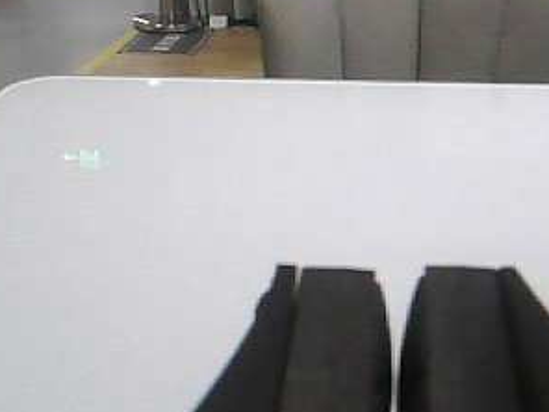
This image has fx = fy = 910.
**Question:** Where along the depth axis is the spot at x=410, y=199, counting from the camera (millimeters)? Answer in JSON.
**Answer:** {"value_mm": 624}

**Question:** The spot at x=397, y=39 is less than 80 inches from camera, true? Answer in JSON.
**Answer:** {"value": true}

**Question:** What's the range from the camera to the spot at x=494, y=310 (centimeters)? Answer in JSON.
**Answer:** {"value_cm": 10.5}

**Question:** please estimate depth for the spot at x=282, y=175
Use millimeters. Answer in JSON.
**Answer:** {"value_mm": 668}

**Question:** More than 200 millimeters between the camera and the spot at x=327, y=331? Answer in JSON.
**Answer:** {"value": false}

